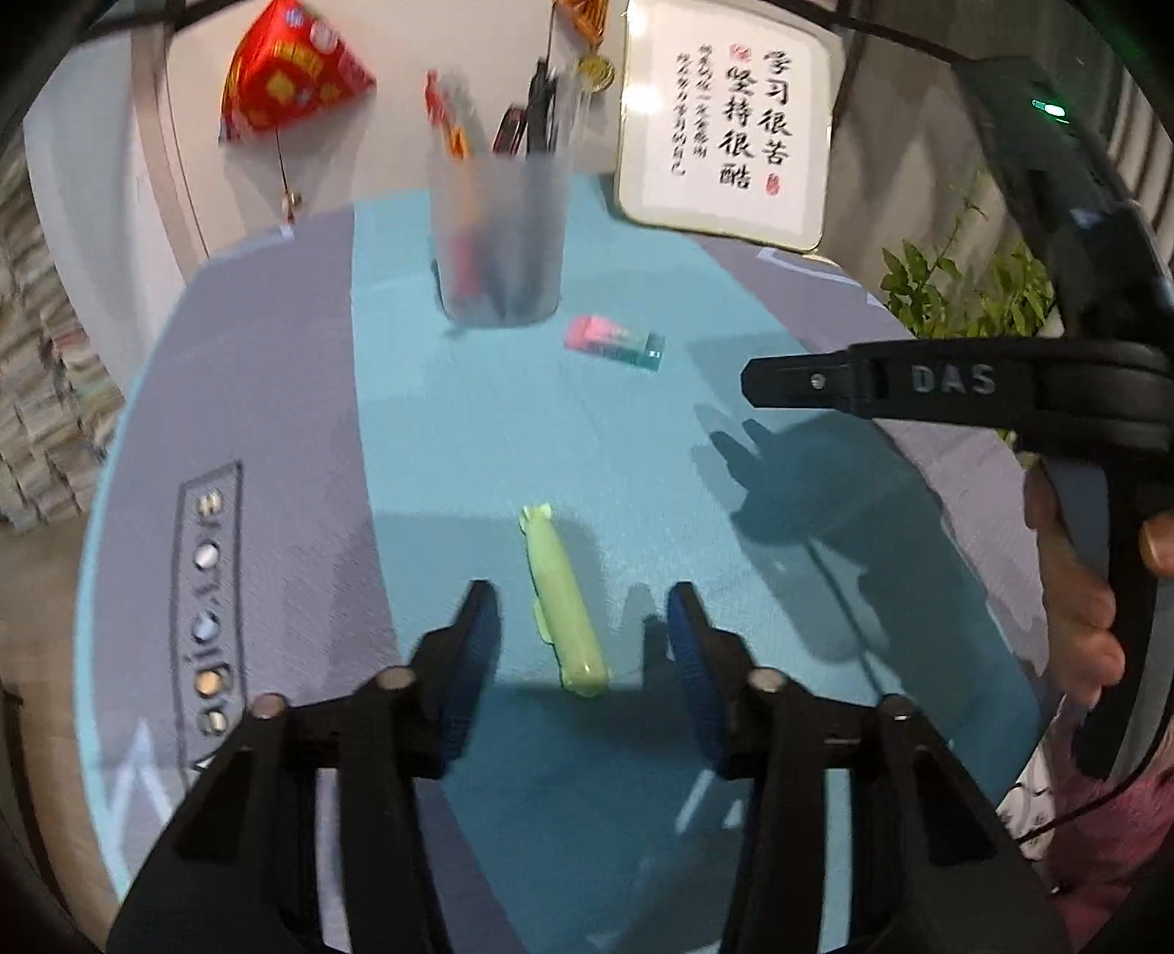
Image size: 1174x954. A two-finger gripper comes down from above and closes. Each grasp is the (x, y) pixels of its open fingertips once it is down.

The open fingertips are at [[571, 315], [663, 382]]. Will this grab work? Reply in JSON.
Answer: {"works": false, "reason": "blocked"}

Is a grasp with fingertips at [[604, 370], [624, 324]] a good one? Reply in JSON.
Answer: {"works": true}

